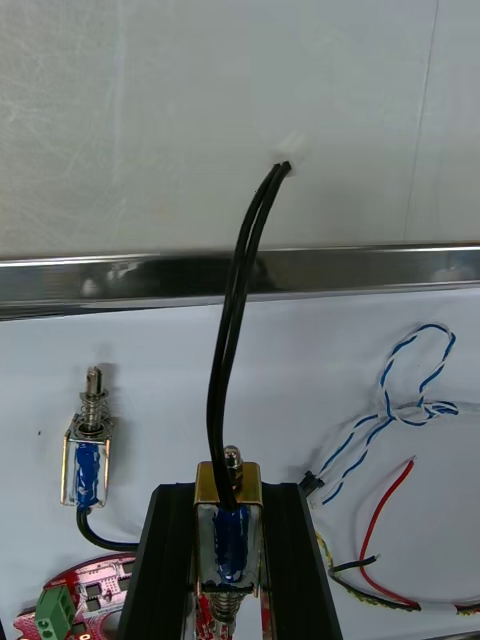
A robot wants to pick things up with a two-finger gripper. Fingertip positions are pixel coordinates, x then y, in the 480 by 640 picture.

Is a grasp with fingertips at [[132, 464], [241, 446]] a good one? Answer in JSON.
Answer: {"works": false, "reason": "misses"}

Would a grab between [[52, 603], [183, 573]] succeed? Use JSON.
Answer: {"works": false, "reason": "misses"}

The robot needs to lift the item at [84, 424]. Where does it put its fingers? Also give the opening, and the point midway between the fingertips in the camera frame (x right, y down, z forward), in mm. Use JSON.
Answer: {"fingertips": [[33, 476], [147, 459]], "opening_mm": 42, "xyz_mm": [-52, 59, 146]}

